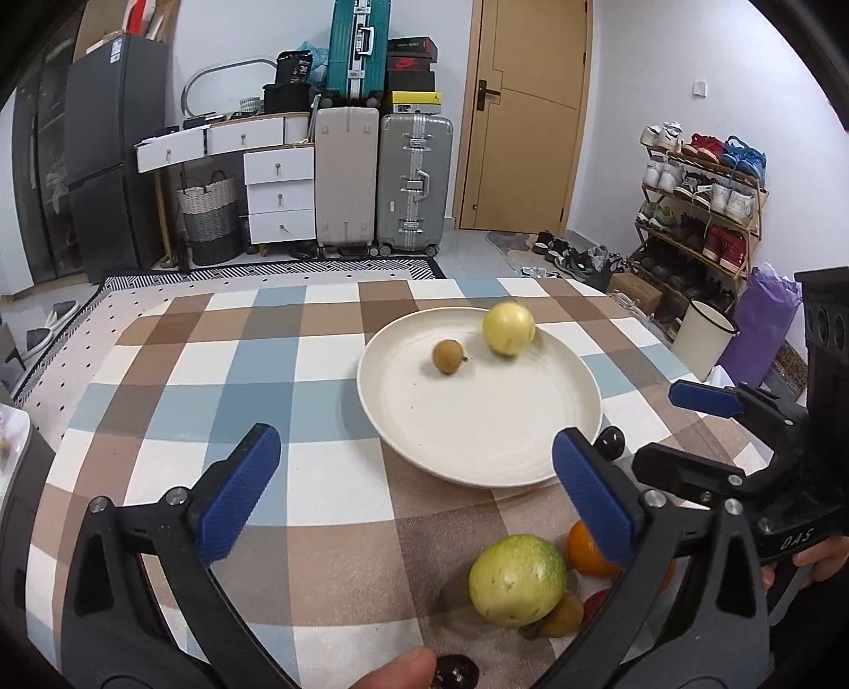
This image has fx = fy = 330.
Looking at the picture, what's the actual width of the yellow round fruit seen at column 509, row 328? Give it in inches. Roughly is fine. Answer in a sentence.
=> The true width of the yellow round fruit seen at column 509, row 328 is 2 inches.
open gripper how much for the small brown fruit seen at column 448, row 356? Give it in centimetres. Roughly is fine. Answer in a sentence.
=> In reality, the small brown fruit seen at column 448, row 356 is 3 centimetres wide.
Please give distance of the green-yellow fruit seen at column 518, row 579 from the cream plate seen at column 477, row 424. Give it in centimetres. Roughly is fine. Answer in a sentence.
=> The vector from the green-yellow fruit seen at column 518, row 579 to the cream plate seen at column 477, row 424 has a length of 14 centimetres.
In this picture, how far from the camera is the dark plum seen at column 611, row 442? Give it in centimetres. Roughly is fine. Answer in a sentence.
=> The camera is separated from the dark plum seen at column 611, row 442 by 20 centimetres.
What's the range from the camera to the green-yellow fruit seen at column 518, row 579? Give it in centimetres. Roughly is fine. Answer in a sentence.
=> Looking through the camera, the green-yellow fruit seen at column 518, row 579 is about 11 centimetres away.
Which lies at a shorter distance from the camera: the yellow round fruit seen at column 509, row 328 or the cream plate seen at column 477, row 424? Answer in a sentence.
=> Comparing the yellow round fruit seen at column 509, row 328 and the cream plate seen at column 477, row 424, the smaller distance from the camera belongs to the cream plate.
